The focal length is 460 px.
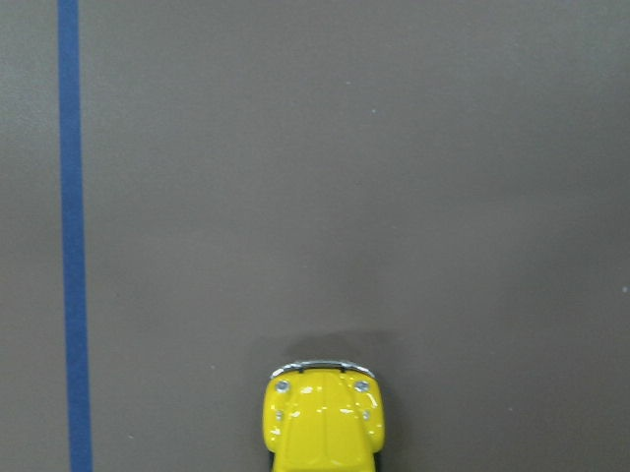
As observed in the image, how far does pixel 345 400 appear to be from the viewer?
0.173 meters

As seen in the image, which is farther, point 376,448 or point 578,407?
point 578,407

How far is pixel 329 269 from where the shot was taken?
20.4 centimetres

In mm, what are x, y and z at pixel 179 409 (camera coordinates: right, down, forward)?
(-59, 75, 201)

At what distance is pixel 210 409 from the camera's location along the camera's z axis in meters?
0.200

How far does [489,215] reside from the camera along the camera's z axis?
205mm

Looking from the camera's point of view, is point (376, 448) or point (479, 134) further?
point (479, 134)

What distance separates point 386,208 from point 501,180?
2.10 inches

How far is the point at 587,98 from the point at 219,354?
0.203m

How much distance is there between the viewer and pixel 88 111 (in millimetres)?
213

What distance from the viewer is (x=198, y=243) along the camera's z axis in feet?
0.678

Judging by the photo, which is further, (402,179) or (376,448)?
(402,179)

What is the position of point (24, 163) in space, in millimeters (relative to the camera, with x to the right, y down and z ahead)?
(-135, -35, 212)

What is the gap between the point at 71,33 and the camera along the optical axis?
21.6 cm

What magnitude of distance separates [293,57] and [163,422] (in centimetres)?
17.5

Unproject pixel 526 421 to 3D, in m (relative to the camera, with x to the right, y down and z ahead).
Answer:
(0.091, 0.079, 0.197)

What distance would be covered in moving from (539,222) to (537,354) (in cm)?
5.8

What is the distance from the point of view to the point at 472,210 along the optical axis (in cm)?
20.5

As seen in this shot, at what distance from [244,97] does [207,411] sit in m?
0.142

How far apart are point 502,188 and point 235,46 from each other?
139mm

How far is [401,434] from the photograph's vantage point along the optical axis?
19.7 cm
